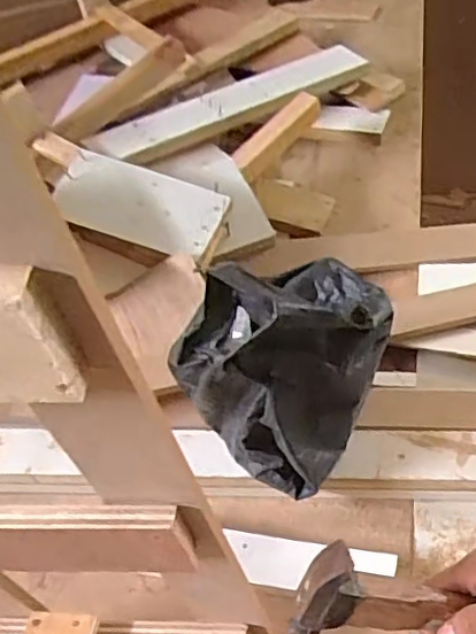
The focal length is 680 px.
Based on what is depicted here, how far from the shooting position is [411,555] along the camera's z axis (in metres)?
0.56

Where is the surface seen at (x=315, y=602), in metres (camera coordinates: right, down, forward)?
(0.046, 0.176, 0.390)

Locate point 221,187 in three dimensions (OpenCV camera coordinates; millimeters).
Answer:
(-12, -135, 822)

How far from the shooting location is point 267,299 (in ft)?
1.55

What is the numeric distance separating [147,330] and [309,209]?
27.9cm

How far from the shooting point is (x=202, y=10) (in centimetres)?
133.5

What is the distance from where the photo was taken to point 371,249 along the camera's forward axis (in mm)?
825

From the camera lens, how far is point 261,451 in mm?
582

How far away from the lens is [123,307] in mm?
770

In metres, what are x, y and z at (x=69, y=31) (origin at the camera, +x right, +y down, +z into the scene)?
(-0.256, -0.439, 1.299)

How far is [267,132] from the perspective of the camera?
36.04 inches

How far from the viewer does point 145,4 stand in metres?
1.33

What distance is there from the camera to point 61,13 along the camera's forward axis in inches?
51.80

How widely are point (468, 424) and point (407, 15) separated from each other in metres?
0.93

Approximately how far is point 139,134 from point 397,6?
1.961ft

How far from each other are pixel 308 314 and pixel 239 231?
34.6cm

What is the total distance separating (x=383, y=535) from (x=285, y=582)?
4.08 inches

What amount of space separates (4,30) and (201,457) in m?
0.98
